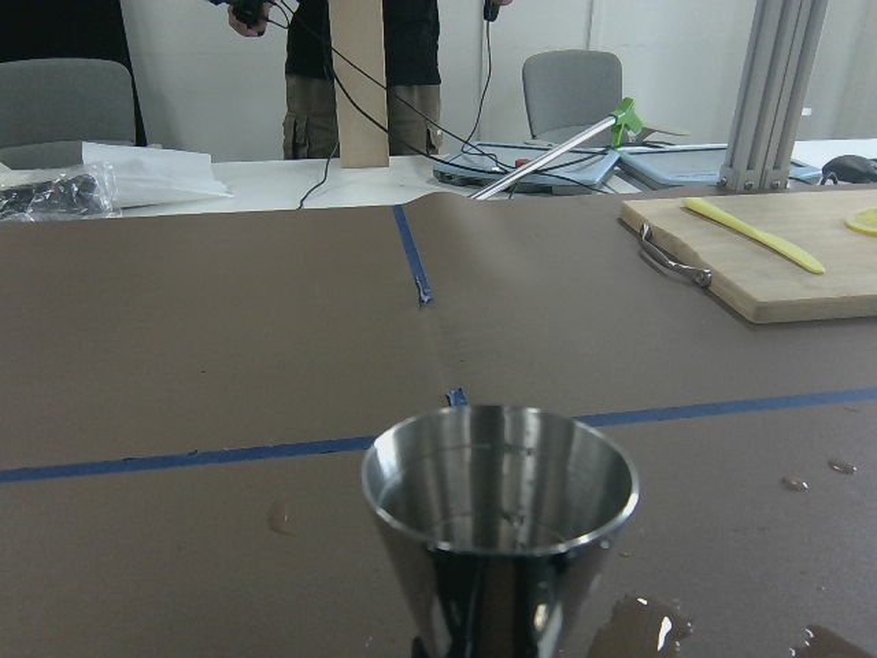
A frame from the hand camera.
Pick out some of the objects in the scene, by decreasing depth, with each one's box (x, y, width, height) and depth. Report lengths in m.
gray chair: [522, 49, 165, 98], 2.195 m
gray chair: [0, 58, 136, 111], 1.987 m
green plastic clamp: [610, 97, 33, 51], 1.263 m
black computer mouse: [822, 155, 55, 29], 1.144 m
white paper bag: [82, 143, 151, 65], 1.010 m
clear plastic bag: [0, 163, 121, 59], 0.889 m
yellow plastic knife: [684, 197, 142, 77], 0.483 m
wooden cutting board: [622, 189, 255, 135], 0.452 m

